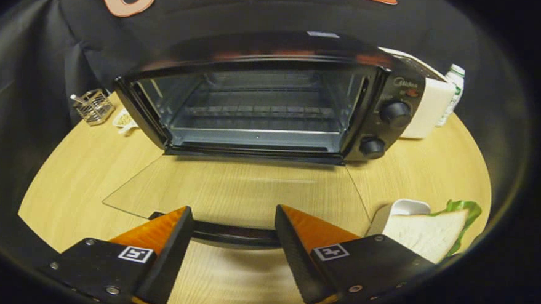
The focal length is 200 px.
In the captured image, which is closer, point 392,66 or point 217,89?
point 392,66

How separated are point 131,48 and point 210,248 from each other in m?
0.910

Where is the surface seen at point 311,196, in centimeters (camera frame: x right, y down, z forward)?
(6.3, 7.5, 29.1)

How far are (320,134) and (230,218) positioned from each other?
193mm

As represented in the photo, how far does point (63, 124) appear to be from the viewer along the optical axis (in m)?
0.592

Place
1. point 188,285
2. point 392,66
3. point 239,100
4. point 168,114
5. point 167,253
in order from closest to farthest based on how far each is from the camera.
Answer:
1. point 167,253
2. point 392,66
3. point 188,285
4. point 168,114
5. point 239,100

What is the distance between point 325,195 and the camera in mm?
290

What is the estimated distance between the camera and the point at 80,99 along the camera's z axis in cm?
34.8

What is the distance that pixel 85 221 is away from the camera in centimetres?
25.8

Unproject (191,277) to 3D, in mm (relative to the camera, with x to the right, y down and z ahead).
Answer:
(-99, 207, 217)

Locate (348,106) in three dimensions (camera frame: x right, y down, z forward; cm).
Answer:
(10.1, -6.4, 23.7)

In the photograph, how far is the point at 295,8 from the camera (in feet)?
1.509

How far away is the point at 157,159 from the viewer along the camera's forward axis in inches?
13.79

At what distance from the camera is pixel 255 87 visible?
0.416 meters

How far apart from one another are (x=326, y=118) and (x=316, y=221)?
26.1 cm

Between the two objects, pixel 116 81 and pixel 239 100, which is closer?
pixel 116 81

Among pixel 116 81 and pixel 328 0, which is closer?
pixel 116 81

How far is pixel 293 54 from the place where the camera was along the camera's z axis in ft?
0.581

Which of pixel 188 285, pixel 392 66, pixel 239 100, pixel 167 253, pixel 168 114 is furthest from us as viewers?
pixel 239 100

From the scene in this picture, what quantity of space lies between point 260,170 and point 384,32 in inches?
24.98

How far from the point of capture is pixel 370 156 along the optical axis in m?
0.260

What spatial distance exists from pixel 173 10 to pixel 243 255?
2.661 ft

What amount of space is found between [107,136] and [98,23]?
67.5 cm
